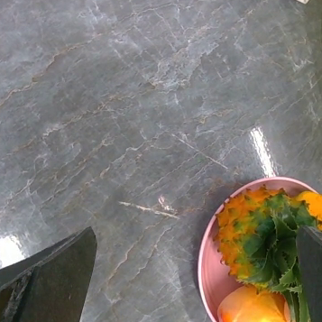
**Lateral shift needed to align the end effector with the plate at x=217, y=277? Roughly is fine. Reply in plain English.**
That's 2 cm to the right.

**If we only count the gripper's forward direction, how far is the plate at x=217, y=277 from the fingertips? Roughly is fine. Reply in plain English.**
Estimated 10 cm.

